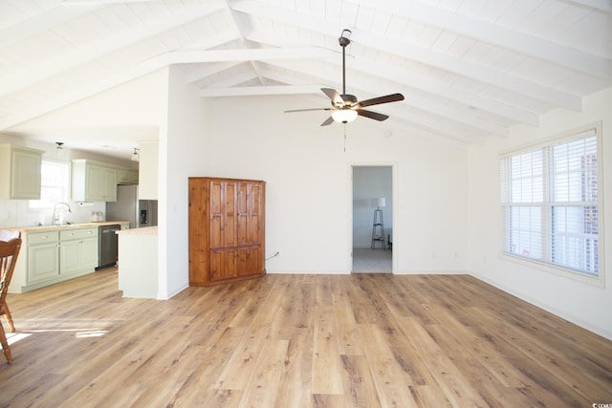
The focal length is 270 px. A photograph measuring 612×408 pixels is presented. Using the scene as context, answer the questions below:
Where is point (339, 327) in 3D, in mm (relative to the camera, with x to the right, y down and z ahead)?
(364, 1322, 2932)

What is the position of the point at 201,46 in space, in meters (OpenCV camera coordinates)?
(-1.42, -2.14, 3.71)

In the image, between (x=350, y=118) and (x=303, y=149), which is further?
(x=303, y=149)

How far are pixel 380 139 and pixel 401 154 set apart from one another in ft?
1.61

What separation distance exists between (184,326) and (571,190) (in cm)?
465

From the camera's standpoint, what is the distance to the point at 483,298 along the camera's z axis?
12.6ft

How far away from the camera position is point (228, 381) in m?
2.01

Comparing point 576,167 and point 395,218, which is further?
point 395,218

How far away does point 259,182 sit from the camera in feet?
16.5

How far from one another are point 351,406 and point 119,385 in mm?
1636

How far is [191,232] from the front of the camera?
14.6 feet

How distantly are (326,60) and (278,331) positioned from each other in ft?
11.5

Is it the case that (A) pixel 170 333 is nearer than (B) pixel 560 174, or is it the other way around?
(A) pixel 170 333

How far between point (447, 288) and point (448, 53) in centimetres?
335

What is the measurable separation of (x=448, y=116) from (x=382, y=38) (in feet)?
5.74

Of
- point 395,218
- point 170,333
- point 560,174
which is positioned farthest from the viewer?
point 395,218

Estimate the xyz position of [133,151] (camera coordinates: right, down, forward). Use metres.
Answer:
(-3.69, -1.13, 5.85)

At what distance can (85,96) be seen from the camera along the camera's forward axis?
3.75m

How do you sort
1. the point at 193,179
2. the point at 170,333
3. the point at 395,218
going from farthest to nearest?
the point at 395,218 > the point at 193,179 > the point at 170,333

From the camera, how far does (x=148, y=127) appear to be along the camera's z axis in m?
3.87

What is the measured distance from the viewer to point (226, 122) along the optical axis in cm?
542

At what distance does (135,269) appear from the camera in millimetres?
3879

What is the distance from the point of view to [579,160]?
3.09 m
